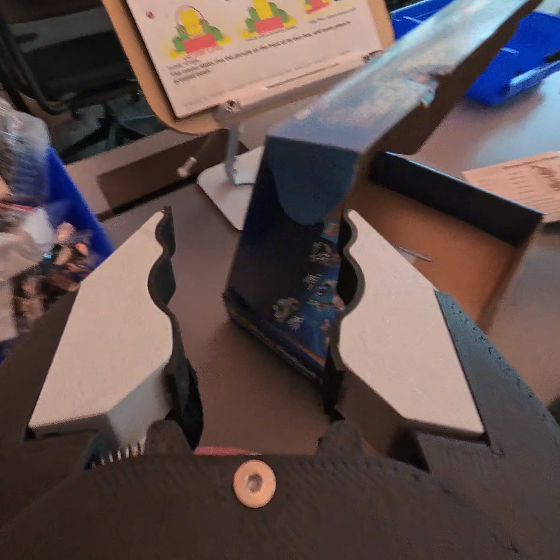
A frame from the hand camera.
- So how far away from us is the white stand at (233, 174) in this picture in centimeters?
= 51.6
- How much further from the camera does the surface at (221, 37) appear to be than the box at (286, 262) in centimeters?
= 8.9
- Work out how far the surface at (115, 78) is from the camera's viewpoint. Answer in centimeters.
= 124.4
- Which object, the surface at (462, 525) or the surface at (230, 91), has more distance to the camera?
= surface at (230, 91)
